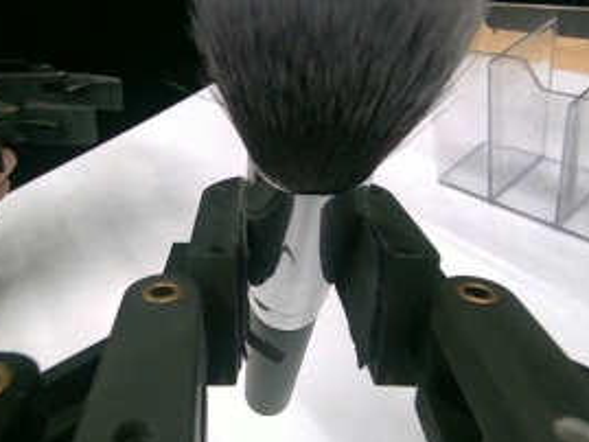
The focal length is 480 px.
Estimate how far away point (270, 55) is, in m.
0.062
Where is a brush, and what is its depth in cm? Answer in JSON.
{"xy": [336, 27], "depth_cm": 5.8}
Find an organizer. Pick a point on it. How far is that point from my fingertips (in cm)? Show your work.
Where the fingertips would meet: at (293, 235), depth ≈ 11.2 cm
Organizer: at (576, 114), depth ≈ 22.0 cm
Forward = object depth - fingertip depth = 22.0 - 11.2 = 10.8 cm
Right of the fingertips ≈ 14.1 cm
Down from the fingertips ≈ -5.0 cm
Total distance = √(forward² + right² + down²) = √(10.8² + 14.1² + (-5.0)²) = 18.5 cm
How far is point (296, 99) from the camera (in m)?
0.065
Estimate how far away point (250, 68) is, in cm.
6.5
